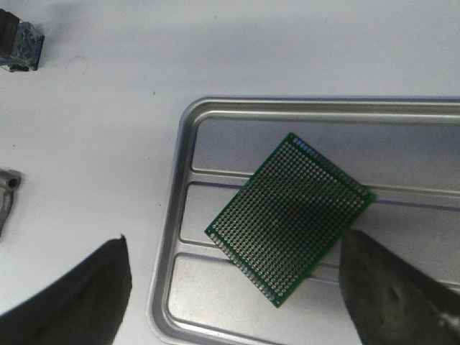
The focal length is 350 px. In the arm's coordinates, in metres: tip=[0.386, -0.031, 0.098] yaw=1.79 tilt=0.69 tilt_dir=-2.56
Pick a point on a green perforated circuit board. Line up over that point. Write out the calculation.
Green perforated circuit board: pixel (291, 215)
Going straight down, the gripper lands at: (280, 263)
Error right in the image: about 0.007 m
Error up in the image: about 0.026 m
Image right, in the arm's axes = (cos(yaw), sin(yaw)) = (cos(1.79), sin(1.79)) = (-0.217, 0.976)
Image up, in the arm's axes = (-sin(yaw), cos(yaw)) = (-0.976, -0.217)
Move = error right * image right + error up * image up = 0.007 * (-0.217, 0.976) + 0.026 * (-0.976, -0.217) = (-0.027, 0.001) m
Goal = tip + move = (0.386, -0.031) + (-0.027, 0.001) = (0.359, -0.030) m
Length of the move = sqrt((-0.027)^2 + 0.001^2) = 0.027 m
Lined up to begin with (within 0.02 m)? 0.027 >= 0.02, so no
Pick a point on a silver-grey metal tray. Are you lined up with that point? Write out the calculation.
Silver-grey metal tray: pixel (173, 238)
Going straight down, the gripper lands at: (280, 263)
Error right in the image: about -0.067 m
Error up in the image: about 0.016 m
Image right, in the arm's axes = (cos(yaw), sin(yaw)) = (cos(1.79), sin(1.79)) = (-0.217, 0.976)
Image up, in the arm's axes = (-sin(yaw), cos(yaw)) = (-0.976, -0.217)
Move = error right * image right + error up * image up = -0.067 * (-0.217, 0.976) + 0.016 * (-0.976, -0.217) = (-0.001, -0.069) m
Goal = tip + move = (0.386, -0.031) + (-0.001, -0.069) = (0.385, -0.100) m
Length of the move = sqrt((-0.001)^2 + (-0.069)^2) = 0.069 m
Lined up (within 0.02 m)? 0.069 >= 0.02, so no
